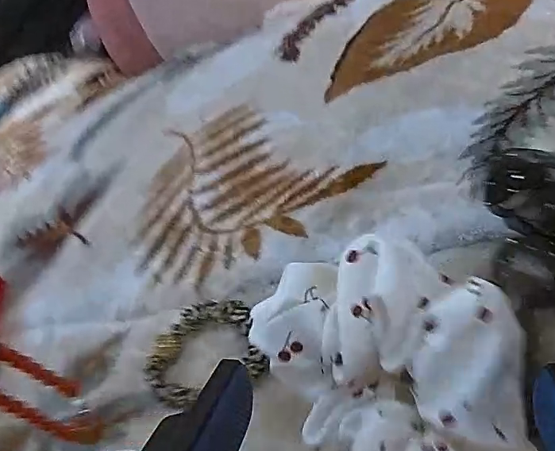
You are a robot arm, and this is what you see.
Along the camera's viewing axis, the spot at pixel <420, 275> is 12 centimetres out.
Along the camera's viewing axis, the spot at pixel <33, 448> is 23 centimetres out.
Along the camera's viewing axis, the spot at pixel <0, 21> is 70 centimetres out.
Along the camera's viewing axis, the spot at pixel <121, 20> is 53 centimetres out.
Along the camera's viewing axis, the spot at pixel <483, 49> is 26 centimetres out.
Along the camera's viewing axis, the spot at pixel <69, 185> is 40 centimetres out.
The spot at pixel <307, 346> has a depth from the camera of 13 centimetres.
